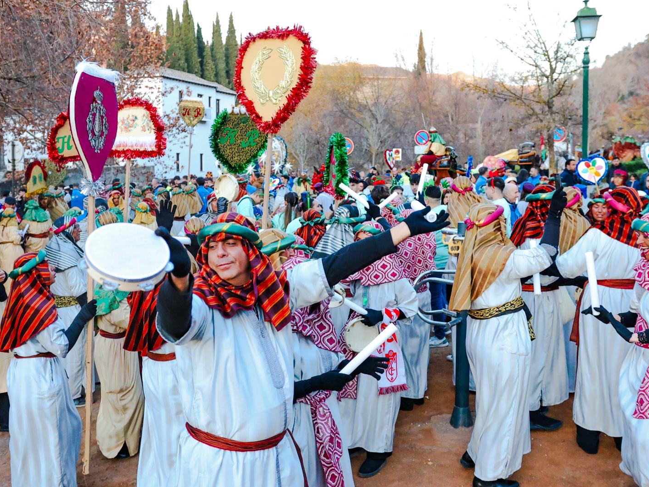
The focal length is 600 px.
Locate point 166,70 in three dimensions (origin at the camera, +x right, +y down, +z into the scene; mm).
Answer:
(-11687, -12825, 44353)

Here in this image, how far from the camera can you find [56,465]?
14.8 ft

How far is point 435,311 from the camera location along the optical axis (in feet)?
17.5

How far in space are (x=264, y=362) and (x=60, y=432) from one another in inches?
109

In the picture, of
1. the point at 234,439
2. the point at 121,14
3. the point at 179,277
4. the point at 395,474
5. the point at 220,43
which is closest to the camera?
the point at 179,277

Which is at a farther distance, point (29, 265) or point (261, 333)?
point (29, 265)

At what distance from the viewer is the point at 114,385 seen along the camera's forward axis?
5.44m

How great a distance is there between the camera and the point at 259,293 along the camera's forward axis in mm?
2540

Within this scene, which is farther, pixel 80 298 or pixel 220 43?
pixel 220 43

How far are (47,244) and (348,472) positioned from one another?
445 centimetres

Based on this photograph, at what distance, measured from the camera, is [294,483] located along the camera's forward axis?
2.73 metres

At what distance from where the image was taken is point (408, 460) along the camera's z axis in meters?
5.30

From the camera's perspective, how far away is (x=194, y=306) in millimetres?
2316

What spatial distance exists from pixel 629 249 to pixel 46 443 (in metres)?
4.88

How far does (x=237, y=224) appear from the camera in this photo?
98.4 inches

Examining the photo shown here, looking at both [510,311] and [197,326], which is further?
[510,311]

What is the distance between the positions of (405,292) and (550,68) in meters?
13.8

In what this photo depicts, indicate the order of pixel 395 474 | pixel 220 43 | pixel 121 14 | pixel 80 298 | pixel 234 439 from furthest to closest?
pixel 220 43 → pixel 121 14 → pixel 80 298 → pixel 395 474 → pixel 234 439

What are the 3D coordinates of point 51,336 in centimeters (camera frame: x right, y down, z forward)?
(-199, 68, 435)

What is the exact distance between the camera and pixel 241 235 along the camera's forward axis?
2.42 m

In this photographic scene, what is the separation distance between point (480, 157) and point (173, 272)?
40.7m

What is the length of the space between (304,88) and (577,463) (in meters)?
3.93

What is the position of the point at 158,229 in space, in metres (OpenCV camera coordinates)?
(-0.56, -0.05, 2.01)
